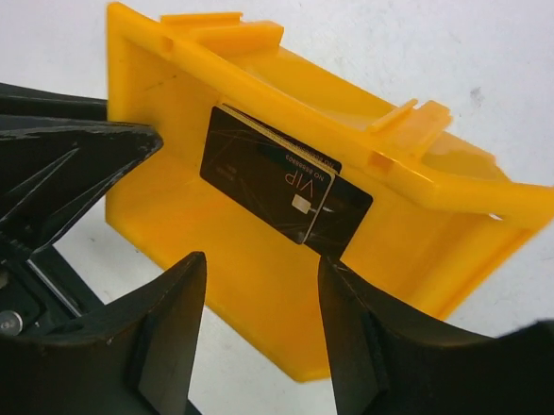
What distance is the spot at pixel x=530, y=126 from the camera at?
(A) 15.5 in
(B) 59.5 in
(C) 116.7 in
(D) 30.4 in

A

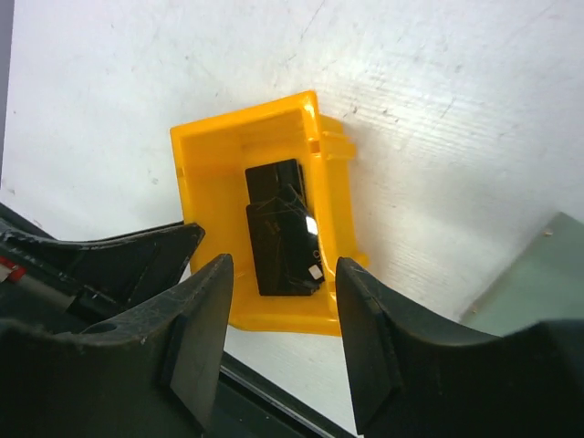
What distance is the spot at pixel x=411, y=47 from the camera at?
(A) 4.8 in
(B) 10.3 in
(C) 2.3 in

B

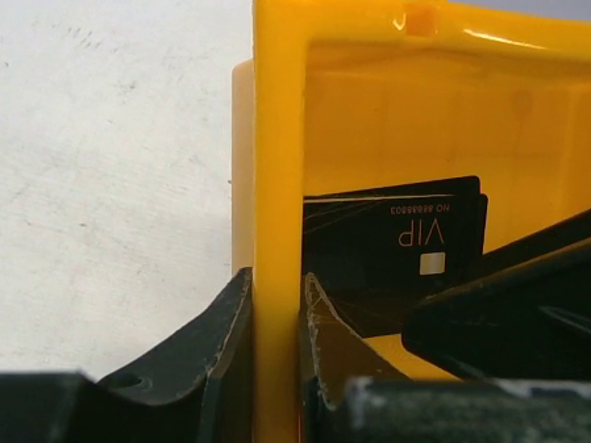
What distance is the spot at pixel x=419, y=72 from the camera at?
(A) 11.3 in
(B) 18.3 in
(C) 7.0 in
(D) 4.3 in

C

